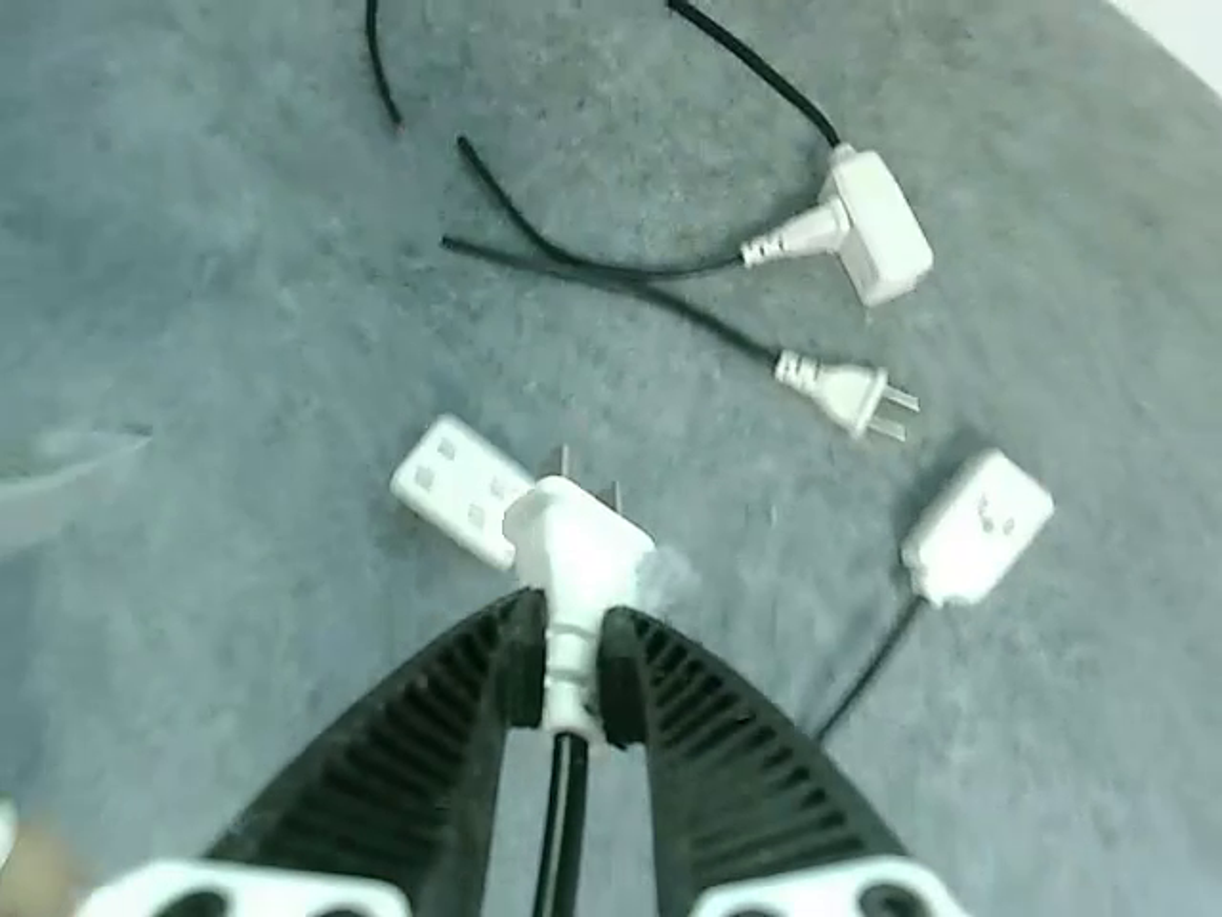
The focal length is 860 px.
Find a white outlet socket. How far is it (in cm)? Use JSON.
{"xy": [443, 484], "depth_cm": 28.2}
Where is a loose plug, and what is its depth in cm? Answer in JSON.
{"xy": [841, 392], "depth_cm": 31.0}
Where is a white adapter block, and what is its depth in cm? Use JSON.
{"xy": [873, 230], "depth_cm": 30.3}
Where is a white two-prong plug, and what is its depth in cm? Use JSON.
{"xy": [575, 545], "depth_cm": 14.1}
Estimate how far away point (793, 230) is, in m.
0.310
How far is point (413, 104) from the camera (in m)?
0.326
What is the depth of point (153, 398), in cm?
29.9
